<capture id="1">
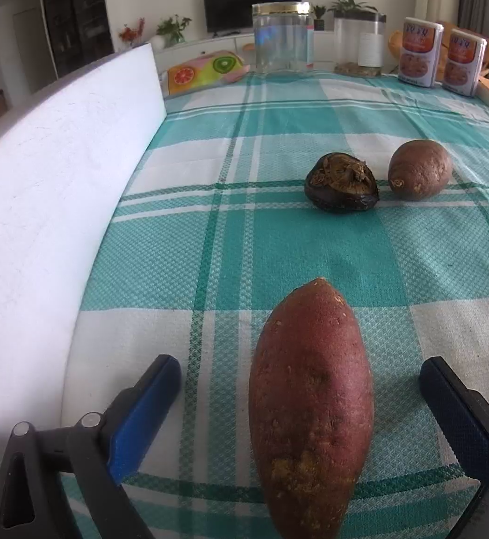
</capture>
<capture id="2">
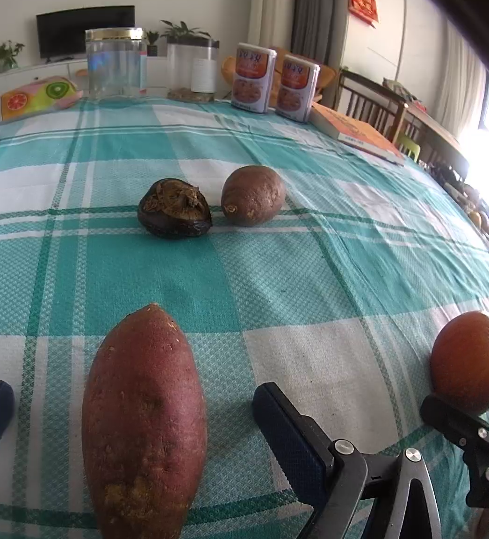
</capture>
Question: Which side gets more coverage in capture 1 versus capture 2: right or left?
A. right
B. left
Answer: B

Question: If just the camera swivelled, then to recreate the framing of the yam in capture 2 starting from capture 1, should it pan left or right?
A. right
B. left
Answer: A

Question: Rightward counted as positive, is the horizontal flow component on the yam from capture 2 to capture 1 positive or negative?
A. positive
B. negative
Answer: A

